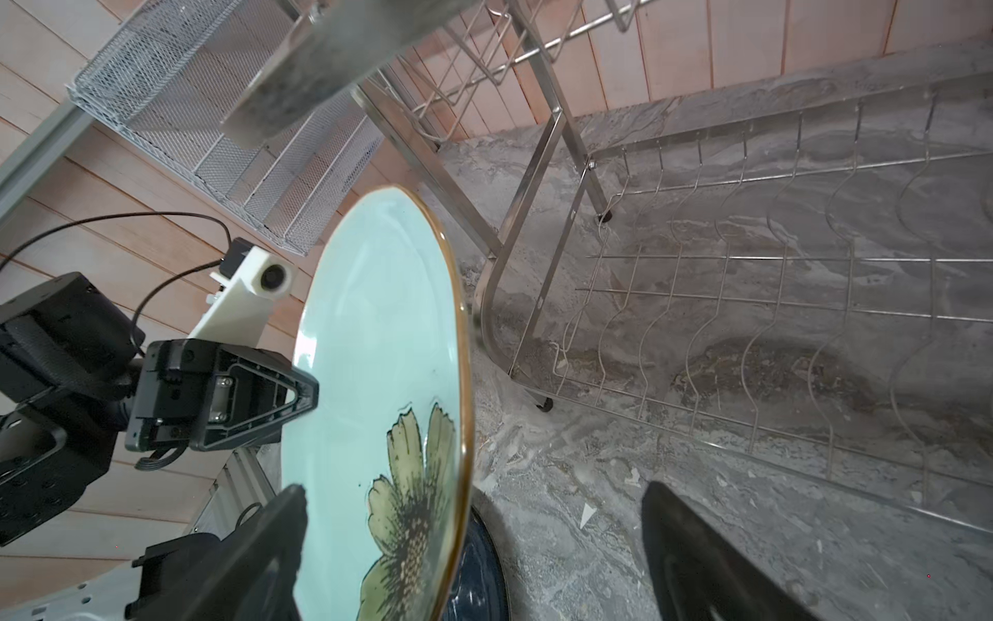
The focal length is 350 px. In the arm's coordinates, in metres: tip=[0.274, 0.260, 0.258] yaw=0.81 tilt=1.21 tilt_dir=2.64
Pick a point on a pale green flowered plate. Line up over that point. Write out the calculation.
Pale green flowered plate: at (377, 454)
Where the gripper would land: (654, 557)
Offset right in the picture ≈ -0.083 m
Offset up in the picture ≈ 0.035 m
Picture right, in the arm's axes = (cos(yaw), sin(yaw)) = (cos(0.81), sin(0.81)) = (0.689, 0.724)
Picture up, in the arm's axes = (-sin(yaw), cos(yaw)) = (-0.724, 0.689)
Move = offset right * picture right + offset up * picture up = -0.083 * (0.689, 0.724) + 0.035 * (-0.724, 0.689) = (-0.083, -0.036) m
Target = tip + move = (0.274, 0.260) + (-0.083, -0.036) = (0.191, 0.224) m
Distance to move = sqrt((-0.083)^2 + (-0.036)^2) = 0.090 m
Lined up to begin with (within 0.02 m)? 0.090 >= 0.02, so no
